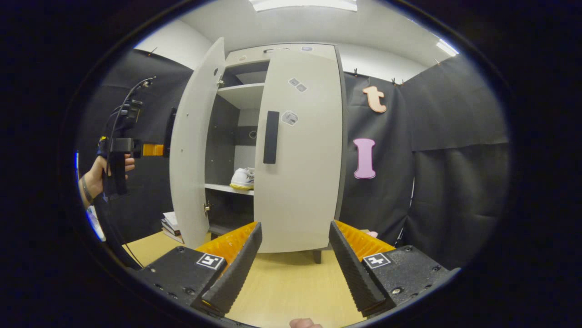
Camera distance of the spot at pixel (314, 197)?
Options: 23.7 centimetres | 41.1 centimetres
41.1 centimetres
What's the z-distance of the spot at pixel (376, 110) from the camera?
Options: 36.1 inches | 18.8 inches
36.1 inches
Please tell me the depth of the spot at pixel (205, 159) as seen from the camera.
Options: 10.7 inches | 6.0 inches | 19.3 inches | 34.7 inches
19.3 inches
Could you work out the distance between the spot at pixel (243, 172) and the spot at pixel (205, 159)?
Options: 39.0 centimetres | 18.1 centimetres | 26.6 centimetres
18.1 centimetres
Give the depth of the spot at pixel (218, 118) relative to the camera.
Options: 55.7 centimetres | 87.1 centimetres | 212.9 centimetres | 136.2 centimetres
55.7 centimetres
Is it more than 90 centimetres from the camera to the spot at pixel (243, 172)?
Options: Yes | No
No
